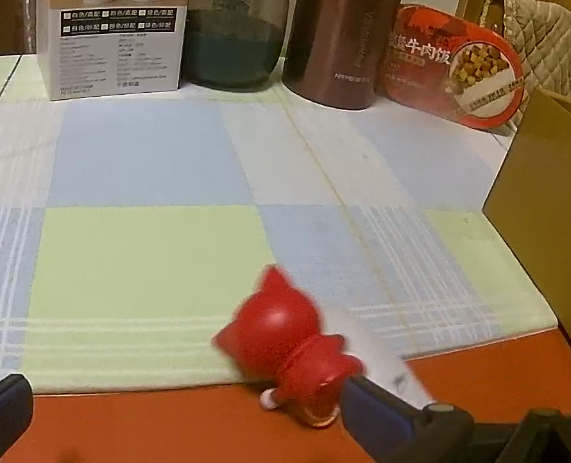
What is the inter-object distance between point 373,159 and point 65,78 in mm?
295

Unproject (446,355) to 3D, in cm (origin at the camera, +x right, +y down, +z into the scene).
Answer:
(10.1, 7.3, 27.7)

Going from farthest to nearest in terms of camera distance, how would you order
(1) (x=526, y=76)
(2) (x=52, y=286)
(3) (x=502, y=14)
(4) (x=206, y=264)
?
(1) (x=526, y=76), (3) (x=502, y=14), (4) (x=206, y=264), (2) (x=52, y=286)

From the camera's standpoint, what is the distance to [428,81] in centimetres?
56.5

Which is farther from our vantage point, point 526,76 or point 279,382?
point 526,76

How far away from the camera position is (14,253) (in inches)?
9.99

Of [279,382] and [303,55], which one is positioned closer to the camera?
[279,382]

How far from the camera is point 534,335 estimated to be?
313mm

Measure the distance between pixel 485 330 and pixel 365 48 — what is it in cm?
32.3

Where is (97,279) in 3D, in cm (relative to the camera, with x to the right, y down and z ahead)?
(-10.5, 2.7, 25.6)

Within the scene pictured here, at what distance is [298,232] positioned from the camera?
1.090ft

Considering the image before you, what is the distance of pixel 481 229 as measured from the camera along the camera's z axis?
0.400 meters

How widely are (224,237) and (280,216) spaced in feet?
0.165

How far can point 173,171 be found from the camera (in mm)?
355

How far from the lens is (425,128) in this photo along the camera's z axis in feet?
1.772

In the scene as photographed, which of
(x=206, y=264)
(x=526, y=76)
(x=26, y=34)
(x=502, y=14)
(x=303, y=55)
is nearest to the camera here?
(x=206, y=264)

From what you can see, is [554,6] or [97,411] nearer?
[97,411]

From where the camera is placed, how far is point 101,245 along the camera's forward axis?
277 millimetres

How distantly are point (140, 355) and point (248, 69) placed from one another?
0.349 m

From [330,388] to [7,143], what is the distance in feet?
1.026

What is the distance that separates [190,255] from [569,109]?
344 millimetres

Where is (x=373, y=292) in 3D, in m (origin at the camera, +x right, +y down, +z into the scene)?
(0.057, 0.038, 0.302)

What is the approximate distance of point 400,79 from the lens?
0.568 m
